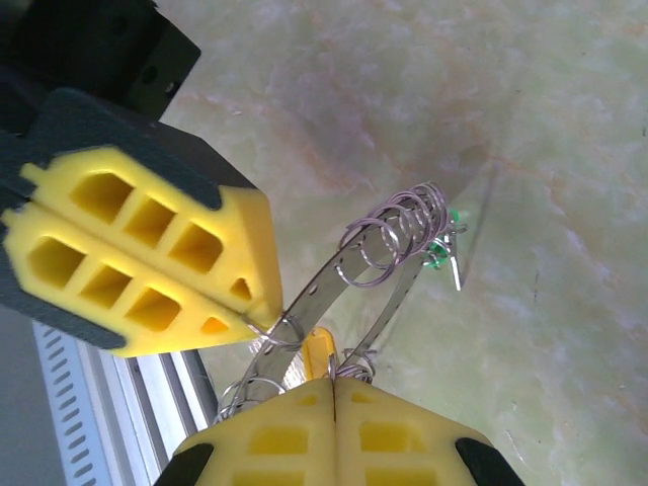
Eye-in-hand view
### If the camera rolled a half turn around its lens axis, which side of the image would the green key at [442, 255] be on, left or right?
A: left B: right
A

### Should I tell a person facing the camera to turn to their left from the yellow key at [318, 352] to find the green key at [442, 255]?
A: no B: yes
B

